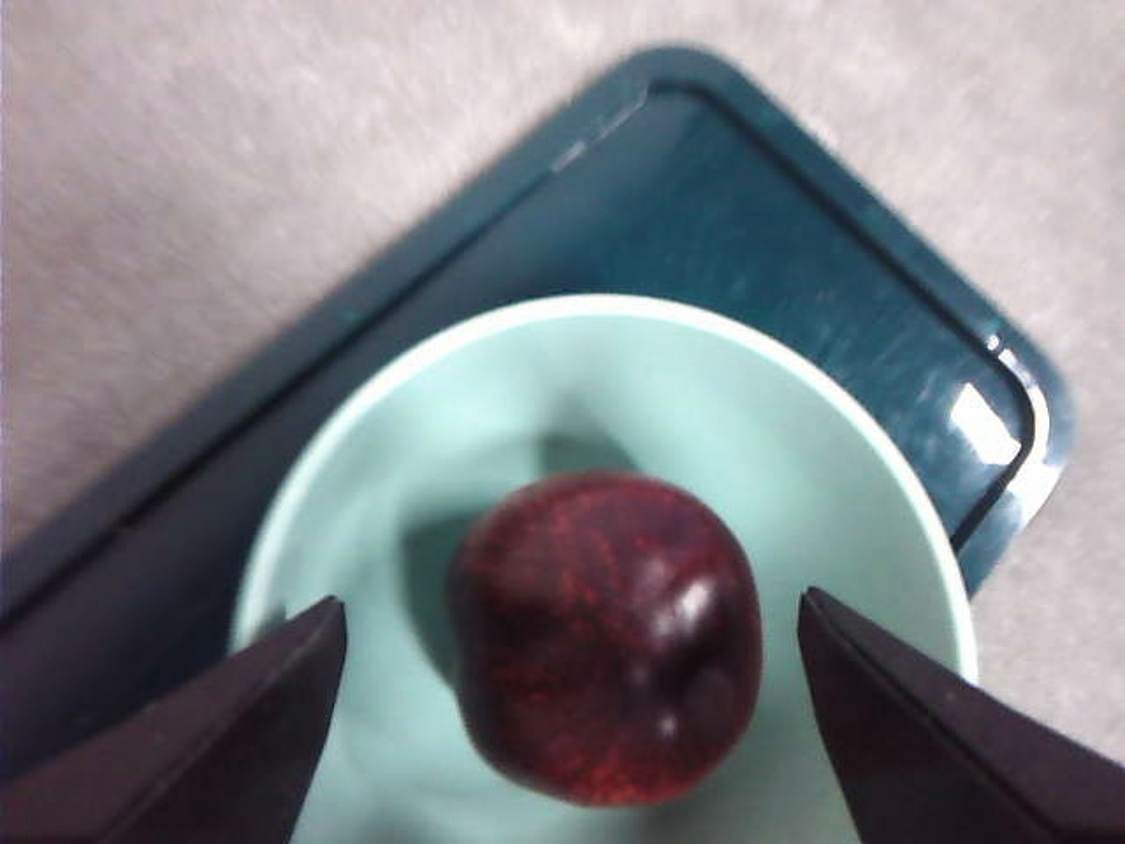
Would you mind estimating how wide the plum is?
Answer: 5.1 centimeters.
